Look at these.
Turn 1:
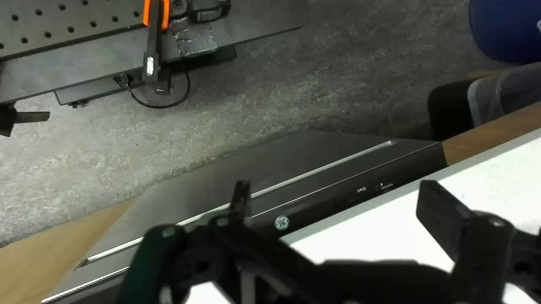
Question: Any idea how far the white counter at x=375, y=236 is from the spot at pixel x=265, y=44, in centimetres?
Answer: 91.7 centimetres

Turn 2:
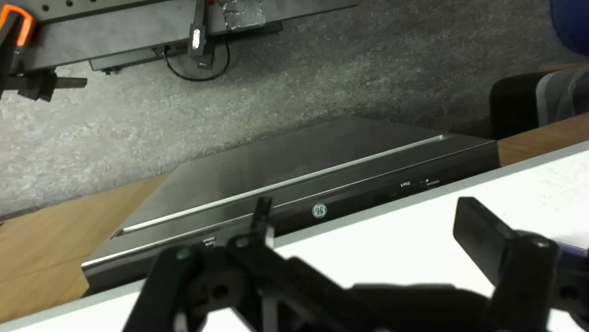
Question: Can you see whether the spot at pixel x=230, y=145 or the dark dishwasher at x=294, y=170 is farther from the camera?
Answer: the spot at pixel x=230, y=145

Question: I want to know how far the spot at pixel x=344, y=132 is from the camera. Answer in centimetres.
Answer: 82.4 centimetres

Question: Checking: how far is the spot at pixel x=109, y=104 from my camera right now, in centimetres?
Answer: 108.7 centimetres

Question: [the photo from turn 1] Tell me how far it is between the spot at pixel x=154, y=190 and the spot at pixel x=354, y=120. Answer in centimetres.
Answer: 79.3 centimetres

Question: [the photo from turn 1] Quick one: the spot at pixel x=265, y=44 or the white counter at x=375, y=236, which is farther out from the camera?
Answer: the spot at pixel x=265, y=44

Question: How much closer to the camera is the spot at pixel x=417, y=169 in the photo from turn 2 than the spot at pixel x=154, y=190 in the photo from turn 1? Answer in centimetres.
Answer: 46.2 centimetres

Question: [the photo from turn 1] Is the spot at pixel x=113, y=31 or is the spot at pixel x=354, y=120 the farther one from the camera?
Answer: the spot at pixel x=354, y=120

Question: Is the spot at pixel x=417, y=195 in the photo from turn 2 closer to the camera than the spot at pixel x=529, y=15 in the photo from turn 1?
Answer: yes

